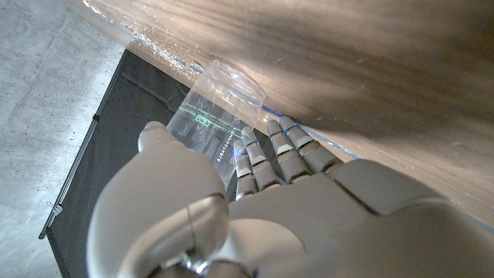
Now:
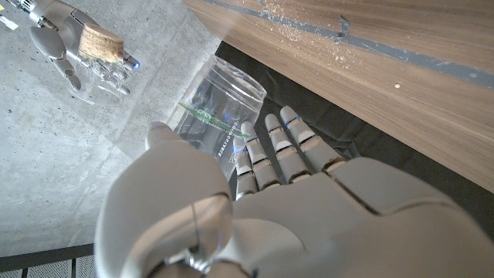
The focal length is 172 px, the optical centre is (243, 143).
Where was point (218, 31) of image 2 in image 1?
[118, 38]
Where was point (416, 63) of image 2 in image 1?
[264, 108]
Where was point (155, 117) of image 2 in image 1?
[41, 146]
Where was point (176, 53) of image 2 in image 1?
[60, 64]
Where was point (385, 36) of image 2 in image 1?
hidden
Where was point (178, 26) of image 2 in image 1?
[56, 30]
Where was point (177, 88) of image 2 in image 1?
[71, 106]
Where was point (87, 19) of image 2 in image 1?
out of view
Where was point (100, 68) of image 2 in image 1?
out of view
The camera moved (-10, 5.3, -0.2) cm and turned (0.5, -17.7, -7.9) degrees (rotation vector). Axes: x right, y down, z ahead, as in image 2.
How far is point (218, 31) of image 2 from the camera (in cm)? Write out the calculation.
Match in image 1: (118, 38)
Lens distortion: small, but non-square pixels can throw off triangulation
Depth ≈ 73.9 cm
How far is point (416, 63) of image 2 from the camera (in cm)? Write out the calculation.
Match in image 1: (264, 108)
Lens distortion: small, but non-square pixels can throw off triangulation
Depth ≈ 19.2 cm
